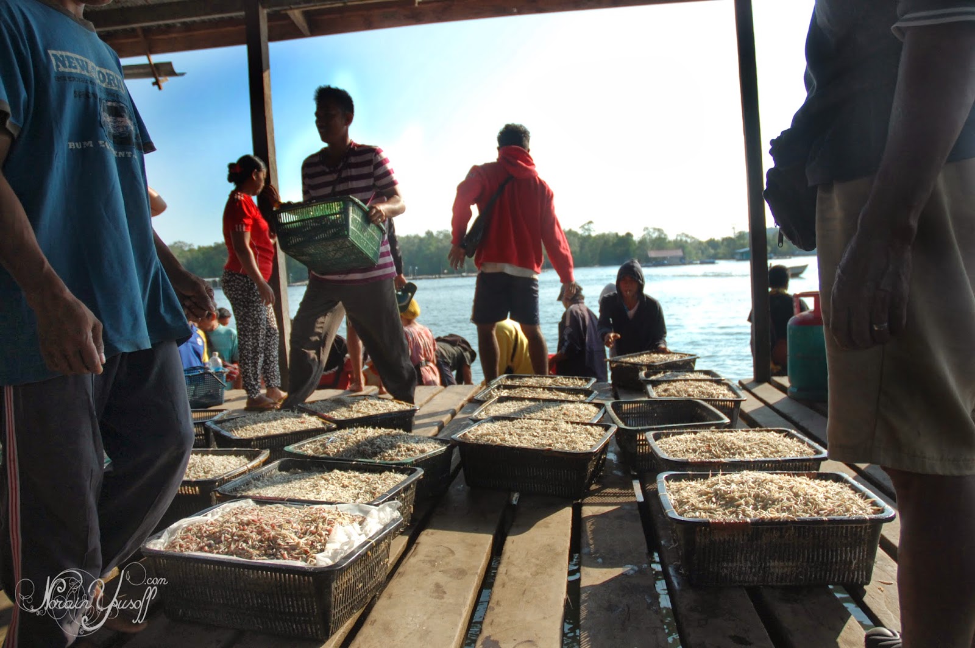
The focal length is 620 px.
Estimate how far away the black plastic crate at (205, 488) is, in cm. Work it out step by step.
Endpoints: (155, 531), (258, 448)
Physical size ≈ 44.0 cm
Size in pixels = √((258 − 155)² + (531 − 448)²) = 132 px
Depth = focal length × physical size ÷ size in pixels = 620 × 44.0 ÷ 132 = 206.7 cm
